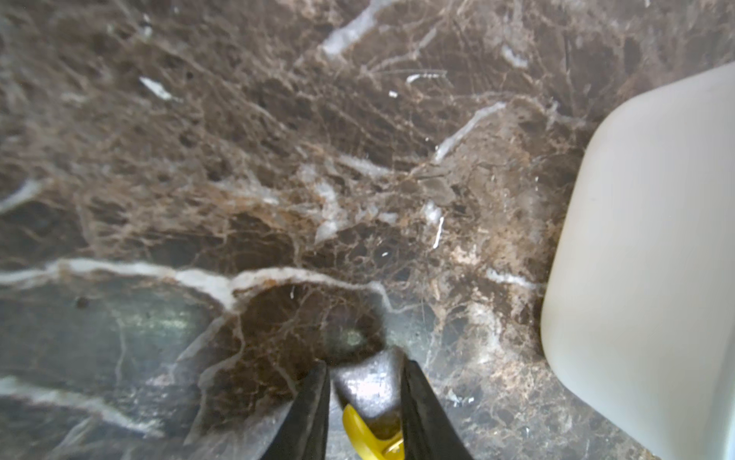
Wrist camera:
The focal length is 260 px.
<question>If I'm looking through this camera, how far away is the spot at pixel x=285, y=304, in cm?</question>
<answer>The z-distance from the camera to the spot at pixel x=285, y=304 is 8.9 cm.</answer>
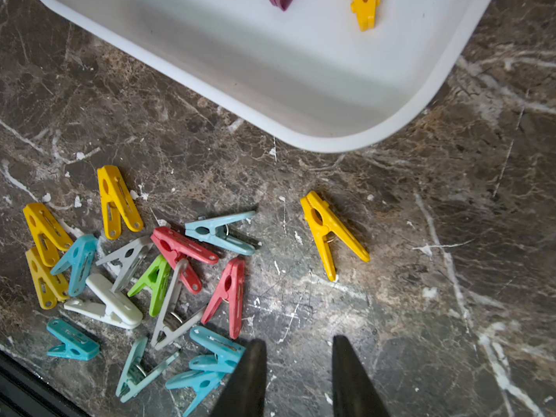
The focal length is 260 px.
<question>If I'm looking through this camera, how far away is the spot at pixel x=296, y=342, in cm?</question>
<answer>The z-distance from the camera to the spot at pixel x=296, y=342 is 19.7 cm.</answer>
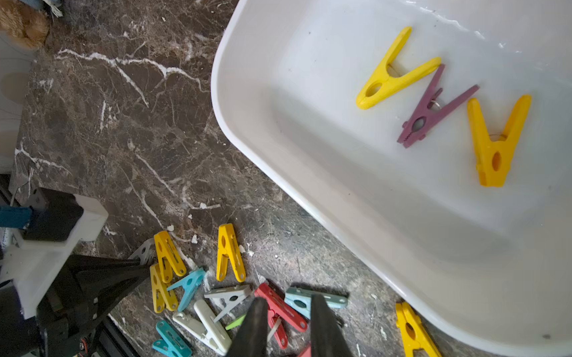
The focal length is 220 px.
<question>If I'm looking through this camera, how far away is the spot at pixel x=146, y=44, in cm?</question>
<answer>The z-distance from the camera to the spot at pixel x=146, y=44 is 28.1 cm.</answer>
